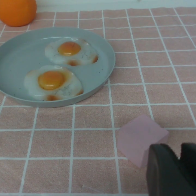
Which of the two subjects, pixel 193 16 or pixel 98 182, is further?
pixel 193 16

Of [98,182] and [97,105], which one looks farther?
[97,105]

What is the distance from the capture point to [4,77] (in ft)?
1.156

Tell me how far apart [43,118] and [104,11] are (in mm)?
305

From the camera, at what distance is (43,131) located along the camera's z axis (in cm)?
28.8

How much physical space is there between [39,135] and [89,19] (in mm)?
291

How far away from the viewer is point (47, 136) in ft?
0.929

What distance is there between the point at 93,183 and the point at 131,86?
155mm

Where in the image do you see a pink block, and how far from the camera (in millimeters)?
[139, 137], 241 millimeters

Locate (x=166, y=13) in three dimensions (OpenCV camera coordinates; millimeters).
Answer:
(135, -168, 510)

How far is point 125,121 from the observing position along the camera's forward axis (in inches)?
11.90

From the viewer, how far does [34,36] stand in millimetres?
422

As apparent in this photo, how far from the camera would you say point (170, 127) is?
0.972 feet

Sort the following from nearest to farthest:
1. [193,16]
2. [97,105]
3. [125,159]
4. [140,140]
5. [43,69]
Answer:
[140,140] → [125,159] → [97,105] → [43,69] → [193,16]

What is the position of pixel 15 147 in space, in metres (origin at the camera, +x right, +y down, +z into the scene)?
(-0.092, 0.056, 0.271)

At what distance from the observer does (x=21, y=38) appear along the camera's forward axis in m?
0.410

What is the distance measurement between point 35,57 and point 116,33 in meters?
0.154

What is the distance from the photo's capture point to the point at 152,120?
0.842ft
